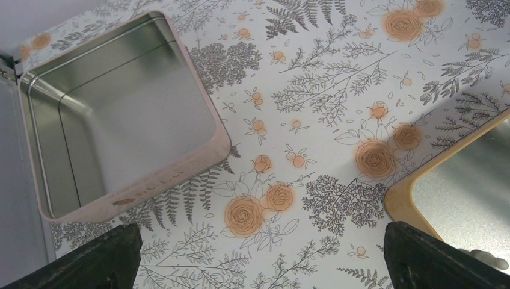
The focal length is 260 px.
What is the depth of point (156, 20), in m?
0.30
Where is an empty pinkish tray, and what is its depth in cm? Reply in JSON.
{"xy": [198, 157], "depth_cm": 24.8}
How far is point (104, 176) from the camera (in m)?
0.31
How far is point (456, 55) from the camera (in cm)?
28.9
